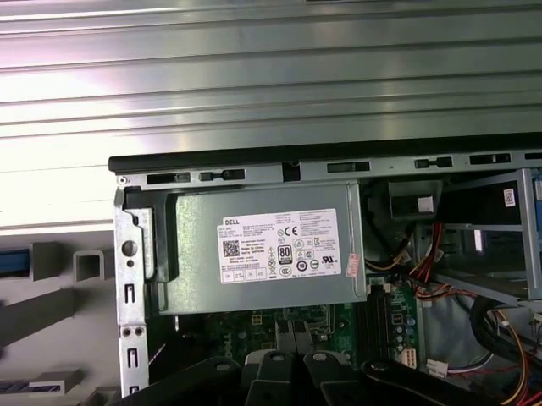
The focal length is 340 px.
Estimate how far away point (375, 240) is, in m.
0.36
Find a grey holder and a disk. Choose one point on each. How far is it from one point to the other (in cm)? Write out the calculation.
Grey holder: at (85, 265), depth ≈ 33.5 cm
Disk: at (13, 263), depth ≈ 30.8 cm
Offset across the image ≈ 5.4 cm
Depth offset = 33.5 - 30.8 = 2.7 cm
Total distance = √(offset across the image² + depth offset²) = √(5.4² + 2.7²) = 6.0 cm
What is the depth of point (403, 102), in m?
0.39
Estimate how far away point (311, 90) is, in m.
0.38
